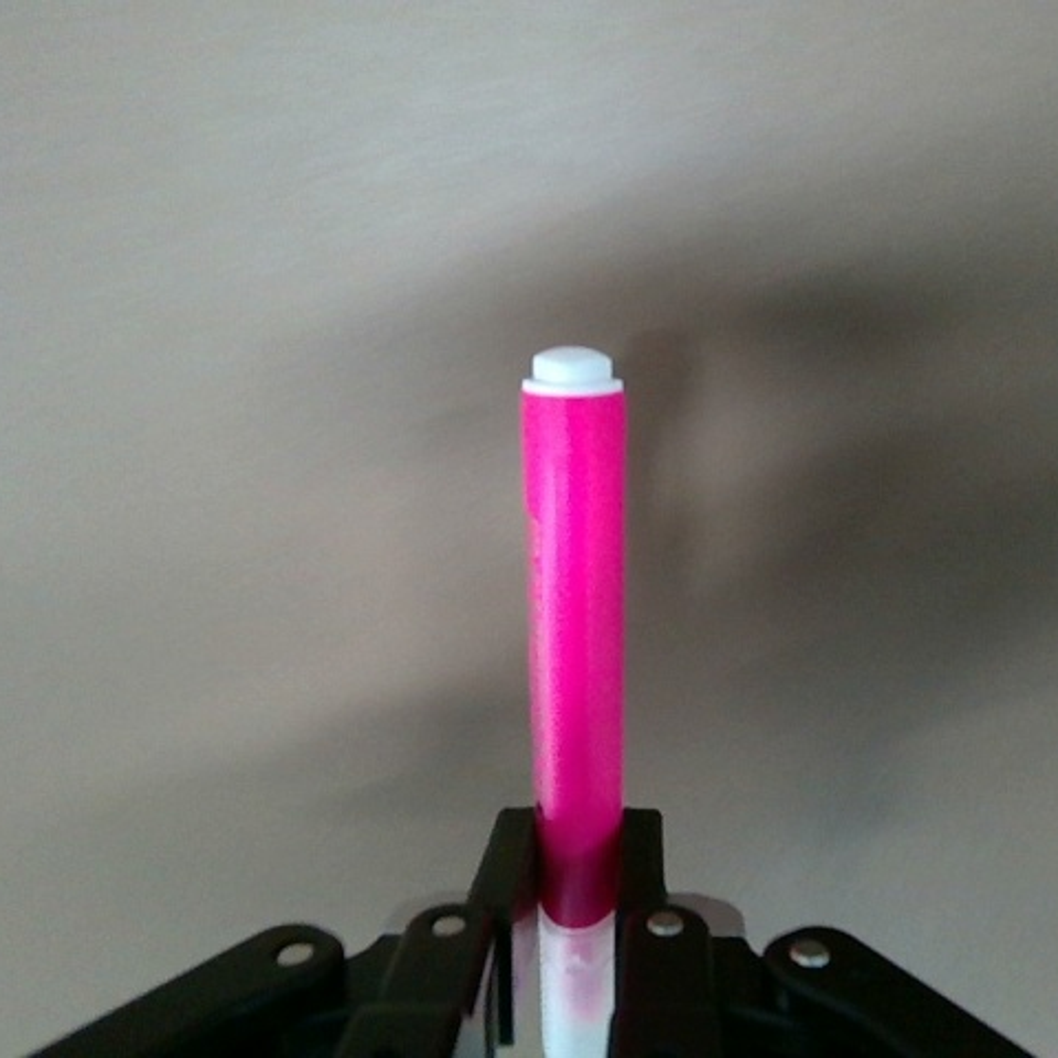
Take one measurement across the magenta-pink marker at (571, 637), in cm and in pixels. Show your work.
Physical span ~ 1.4 cm
Edge pixels: (530, 637), (622, 637)
Span in pixels = 622 - 530 = 92 px
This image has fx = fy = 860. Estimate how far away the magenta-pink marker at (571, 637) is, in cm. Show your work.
Distance from the camera = focal length * physical span / span in pixels = 860 * 1.4 / 92 = 13.1 cm
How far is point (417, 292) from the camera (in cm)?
14.6
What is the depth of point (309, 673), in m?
0.176
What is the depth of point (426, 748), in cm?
18.3
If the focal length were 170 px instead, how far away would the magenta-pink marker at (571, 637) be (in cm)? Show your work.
Distance from the camera = focal length * physical span / span in pixels = 170 * 1.4 / 92 = 2.6 cm
